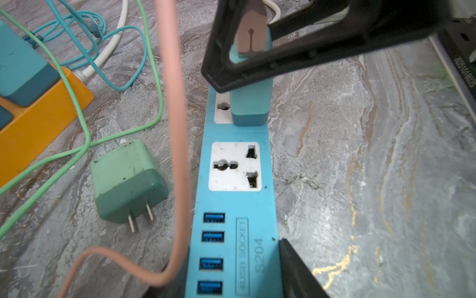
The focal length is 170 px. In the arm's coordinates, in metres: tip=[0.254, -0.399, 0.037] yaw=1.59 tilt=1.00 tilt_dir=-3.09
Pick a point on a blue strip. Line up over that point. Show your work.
Blue strip: at (232, 204)
Spot straight below the gripper: (234, 246)
Error right in the picture ≈ -0.001 m
Error up in the picture ≈ 0.020 m
Picture right, in the arm's axes = (cos(yaw), sin(yaw)) = (cos(1.59), sin(1.59)) = (-0.019, 1.000)
Picture up, in the arm's axes = (-sin(yaw), cos(yaw)) = (-1.000, -0.019)
Move = error right × picture right + error up × picture up = -0.001 × (-0.019, 1.000) + 0.020 × (-1.000, -0.019) = (-0.020, -0.001) m
New position = tip + move = (0.254, -0.399) + (-0.020, -0.001) = (0.234, -0.400) m
Distance to move = √((-0.020)² + (-0.001)²) = 0.02002 m
Lined up before moving (within 0.02 m)? 0.02002 ≥ 0.02, so no
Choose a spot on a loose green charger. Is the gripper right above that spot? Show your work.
Loose green charger: at (126, 180)
Spot straight below the gripper: (234, 246)
Error right in the picture ≈ -0.070 m
Error up in the picture ≈ 0.036 m
Picture right, in the arm's axes = (cos(yaw), sin(yaw)) = (cos(1.59), sin(1.59)) = (-0.019, 1.000)
Picture up, in the arm's axes = (-sin(yaw), cos(yaw)) = (-1.000, -0.019)
Move = error right × picture right + error up × picture up = -0.070 × (-0.019, 1.000) + 0.036 × (-1.000, -0.019) = (-0.035, -0.071) m
New position = tip + move = (0.254, -0.399) + (-0.035, -0.071) = (0.219, -0.470) m
Distance to move = √((-0.035)² + (-0.071)²) = 0.079 m
Lined up (within 0.02 m)? 0.079 ≥ 0.02, so no
